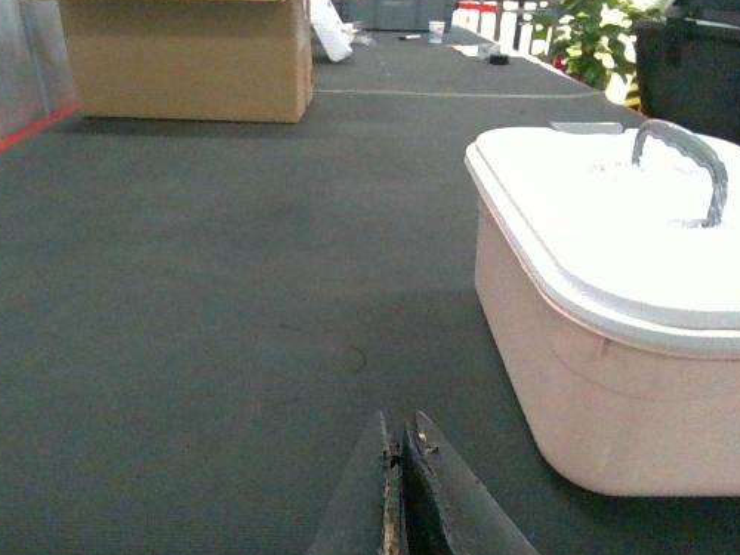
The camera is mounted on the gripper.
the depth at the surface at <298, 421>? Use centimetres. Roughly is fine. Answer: 43
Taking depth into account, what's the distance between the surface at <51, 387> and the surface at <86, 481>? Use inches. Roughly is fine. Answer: 4
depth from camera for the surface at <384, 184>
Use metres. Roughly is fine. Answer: 0.90
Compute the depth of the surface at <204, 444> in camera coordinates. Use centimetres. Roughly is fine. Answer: 40
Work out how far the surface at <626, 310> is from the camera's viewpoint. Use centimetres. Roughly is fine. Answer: 28
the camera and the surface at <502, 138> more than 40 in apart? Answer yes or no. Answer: no
